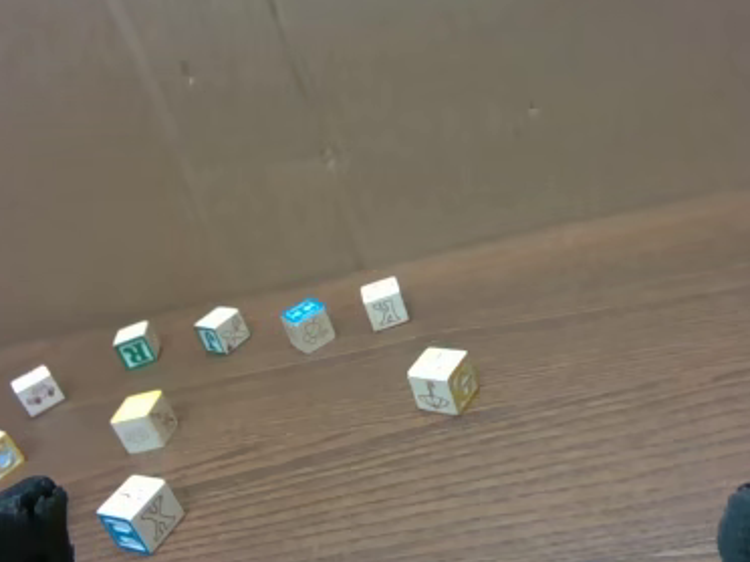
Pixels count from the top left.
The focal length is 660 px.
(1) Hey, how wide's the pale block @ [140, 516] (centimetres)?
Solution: About 4.4 centimetres, judging by the image.
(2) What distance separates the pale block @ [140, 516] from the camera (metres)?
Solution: Close to 0.370 metres.
